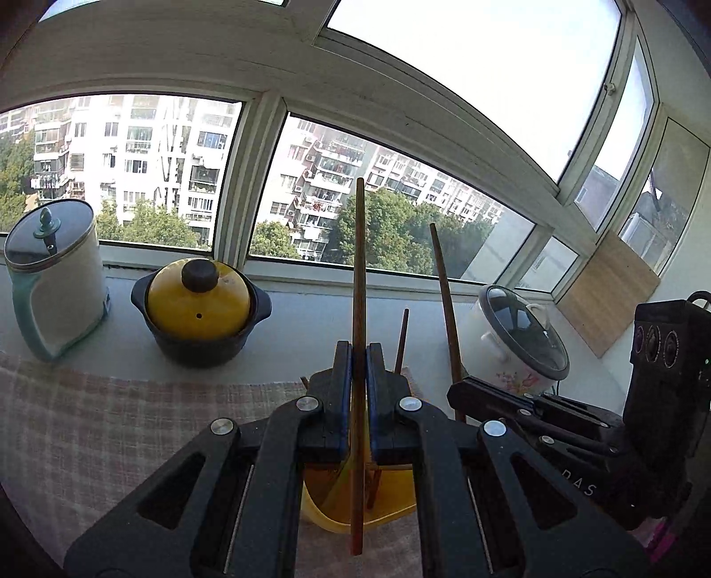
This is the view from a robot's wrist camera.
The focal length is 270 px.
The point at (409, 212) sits 0.579 m from the camera.
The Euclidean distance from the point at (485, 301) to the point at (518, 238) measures 0.466 m.
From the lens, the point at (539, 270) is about 1.066 m away.
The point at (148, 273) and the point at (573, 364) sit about 1.337 m from each other.
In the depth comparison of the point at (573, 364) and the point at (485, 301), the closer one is the point at (485, 301).
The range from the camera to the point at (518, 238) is 0.802 m.
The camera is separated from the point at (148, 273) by 0.388 m.
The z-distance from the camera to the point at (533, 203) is 0.611 m.
